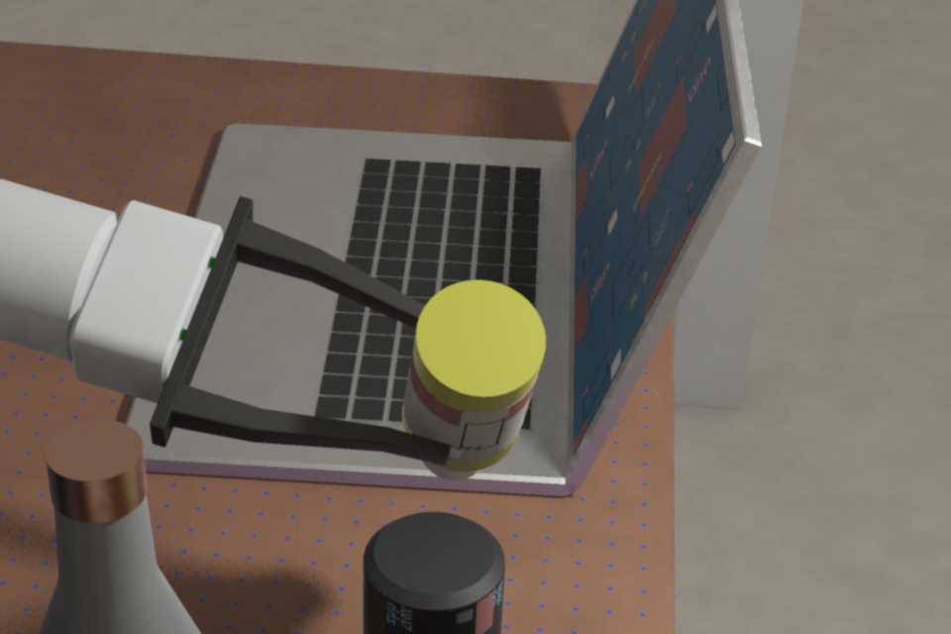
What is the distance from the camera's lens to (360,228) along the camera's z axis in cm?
107.8

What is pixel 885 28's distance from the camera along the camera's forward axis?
319.3 cm

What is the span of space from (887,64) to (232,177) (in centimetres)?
215.9

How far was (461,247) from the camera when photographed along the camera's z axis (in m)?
1.065

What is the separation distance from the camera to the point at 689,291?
2181mm

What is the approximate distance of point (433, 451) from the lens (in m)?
0.708

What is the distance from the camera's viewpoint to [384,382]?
955mm

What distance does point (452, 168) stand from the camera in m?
1.140

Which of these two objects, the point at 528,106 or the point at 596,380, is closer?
the point at 596,380

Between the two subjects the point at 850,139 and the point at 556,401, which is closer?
the point at 556,401

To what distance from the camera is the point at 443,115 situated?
4.007 ft

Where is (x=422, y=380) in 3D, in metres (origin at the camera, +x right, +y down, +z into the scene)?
(-0.020, 0.024, 0.684)

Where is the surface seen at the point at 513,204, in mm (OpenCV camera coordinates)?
(23, -69, 1106)

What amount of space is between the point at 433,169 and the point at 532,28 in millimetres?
2052

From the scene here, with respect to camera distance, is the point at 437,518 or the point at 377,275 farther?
the point at 377,275

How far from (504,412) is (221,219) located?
0.438m

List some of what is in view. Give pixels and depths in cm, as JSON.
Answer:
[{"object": "bottle", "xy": [473, 373], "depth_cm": 67.2}]

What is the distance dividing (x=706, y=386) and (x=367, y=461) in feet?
4.591
